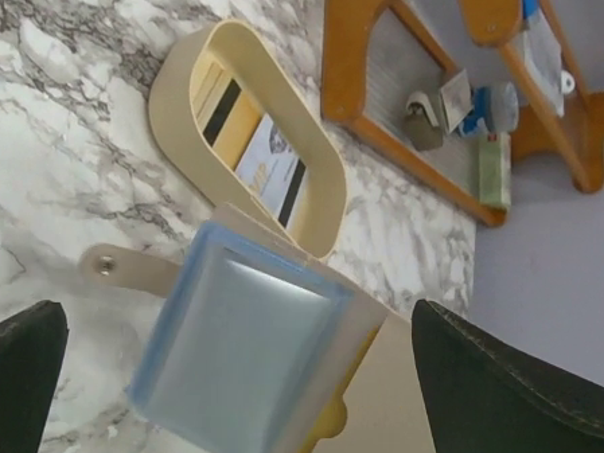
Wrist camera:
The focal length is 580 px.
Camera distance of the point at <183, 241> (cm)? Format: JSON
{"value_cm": 38.4}
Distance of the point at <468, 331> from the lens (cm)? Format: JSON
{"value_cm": 11.7}
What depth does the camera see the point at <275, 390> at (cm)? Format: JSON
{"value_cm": 22.7}
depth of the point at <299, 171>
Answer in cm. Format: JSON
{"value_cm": 48.6}
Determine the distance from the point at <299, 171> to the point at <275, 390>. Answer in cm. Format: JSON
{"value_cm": 28.2}
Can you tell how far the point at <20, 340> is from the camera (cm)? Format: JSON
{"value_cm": 11.6}
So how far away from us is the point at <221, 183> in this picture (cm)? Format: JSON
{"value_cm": 37.6}
